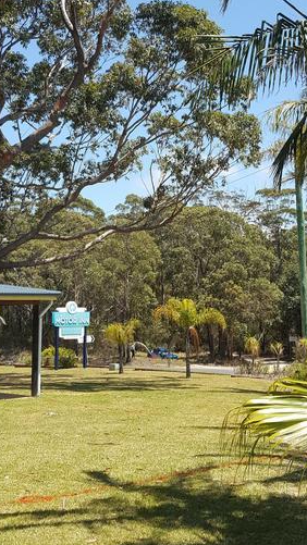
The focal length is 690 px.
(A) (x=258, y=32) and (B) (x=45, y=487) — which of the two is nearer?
(A) (x=258, y=32)

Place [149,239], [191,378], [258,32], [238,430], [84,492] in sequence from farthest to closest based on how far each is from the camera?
[149,239] > [191,378] > [84,492] > [258,32] > [238,430]

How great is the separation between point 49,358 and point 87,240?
9.78 meters

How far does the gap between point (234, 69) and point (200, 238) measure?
34.0m

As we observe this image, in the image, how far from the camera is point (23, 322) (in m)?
38.2

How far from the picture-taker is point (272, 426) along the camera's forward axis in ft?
9.26

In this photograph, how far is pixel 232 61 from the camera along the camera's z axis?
619cm

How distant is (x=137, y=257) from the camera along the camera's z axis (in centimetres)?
3828

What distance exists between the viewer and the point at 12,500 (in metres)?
6.84

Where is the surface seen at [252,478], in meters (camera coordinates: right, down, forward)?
(1.11, 2.29, 7.98)

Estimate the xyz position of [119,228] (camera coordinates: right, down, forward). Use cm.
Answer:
(-109, -140, 2194)

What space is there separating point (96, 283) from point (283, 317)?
10.5 meters

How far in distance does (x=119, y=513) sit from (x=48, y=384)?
13.5 metres

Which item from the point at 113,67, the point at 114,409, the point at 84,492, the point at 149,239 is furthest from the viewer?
the point at 149,239

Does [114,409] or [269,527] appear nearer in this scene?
[269,527]

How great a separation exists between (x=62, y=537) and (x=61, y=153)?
15548mm

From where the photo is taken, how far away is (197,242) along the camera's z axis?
132ft

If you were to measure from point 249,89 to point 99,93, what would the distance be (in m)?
13.2

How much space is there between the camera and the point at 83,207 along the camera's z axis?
42492 millimetres

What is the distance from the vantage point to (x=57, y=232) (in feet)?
124

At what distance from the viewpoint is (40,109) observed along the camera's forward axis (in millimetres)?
20190

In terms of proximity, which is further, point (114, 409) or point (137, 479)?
point (114, 409)

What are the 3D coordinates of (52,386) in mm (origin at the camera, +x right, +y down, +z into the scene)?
(-2711, 3051, 18960)
